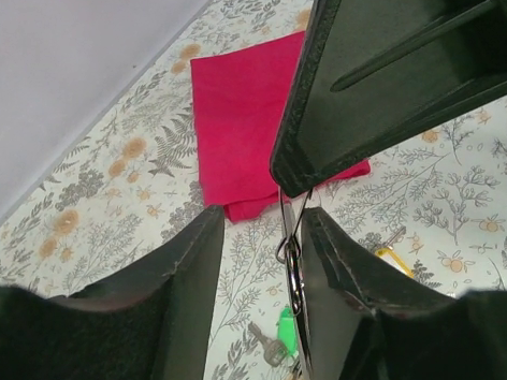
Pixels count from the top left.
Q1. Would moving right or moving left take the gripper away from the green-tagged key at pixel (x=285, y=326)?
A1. left

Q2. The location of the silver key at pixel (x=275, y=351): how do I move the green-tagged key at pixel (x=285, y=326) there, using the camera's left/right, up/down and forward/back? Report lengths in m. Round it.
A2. left: 0.01, down: 0.02, back: 0.01

